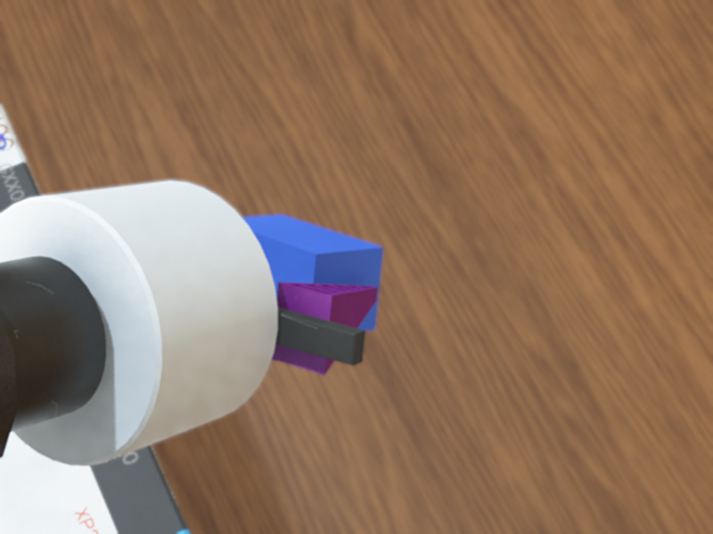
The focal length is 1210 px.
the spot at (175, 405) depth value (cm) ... 33.3
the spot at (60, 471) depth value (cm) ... 56.7
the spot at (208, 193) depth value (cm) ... 36.8
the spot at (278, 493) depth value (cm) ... 122.7
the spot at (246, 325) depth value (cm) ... 35.0
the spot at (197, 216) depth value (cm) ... 35.1
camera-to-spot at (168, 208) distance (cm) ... 34.6
